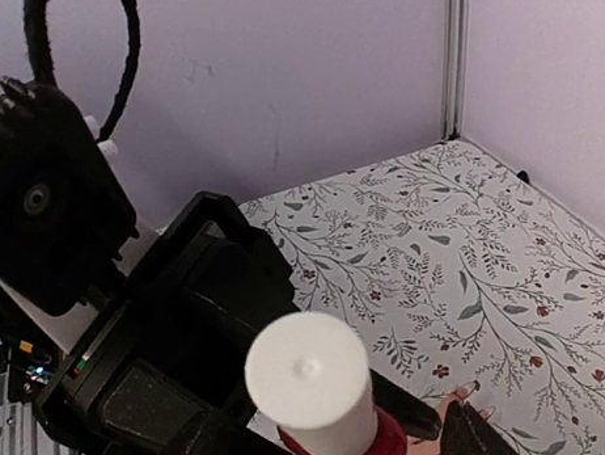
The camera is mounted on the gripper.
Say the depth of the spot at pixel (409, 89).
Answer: About 76.8 centimetres.
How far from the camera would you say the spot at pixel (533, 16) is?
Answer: It's about 54.9 centimetres away.
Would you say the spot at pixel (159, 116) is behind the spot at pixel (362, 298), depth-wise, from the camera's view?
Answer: Yes.
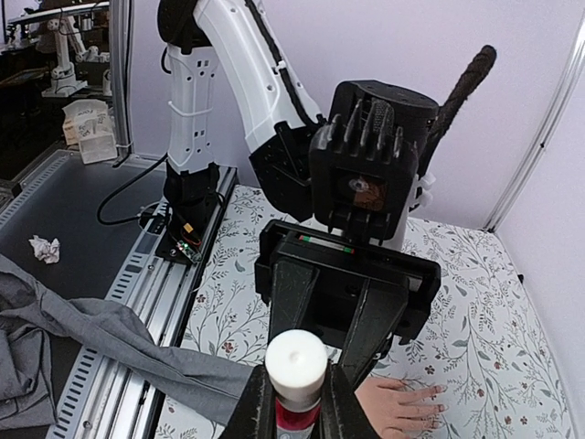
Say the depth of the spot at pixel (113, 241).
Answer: About 50.4 centimetres.
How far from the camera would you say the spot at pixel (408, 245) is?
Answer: It's about 64.1 centimetres away.
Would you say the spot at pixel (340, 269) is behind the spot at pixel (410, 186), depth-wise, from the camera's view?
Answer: Yes.
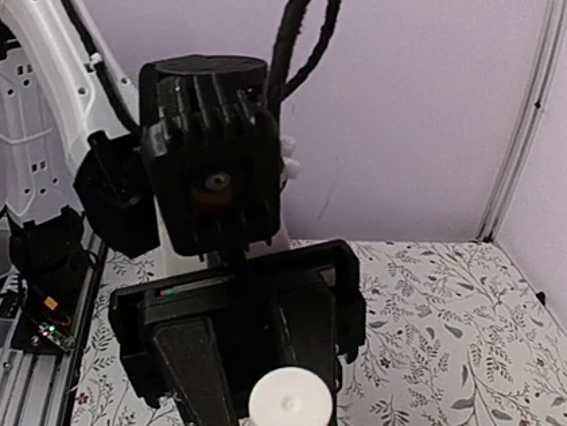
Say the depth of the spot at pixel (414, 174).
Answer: About 80.2 centimetres.
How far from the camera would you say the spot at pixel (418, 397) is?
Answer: It's about 50.7 centimetres away.
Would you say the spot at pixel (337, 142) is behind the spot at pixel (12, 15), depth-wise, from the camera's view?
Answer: Yes.
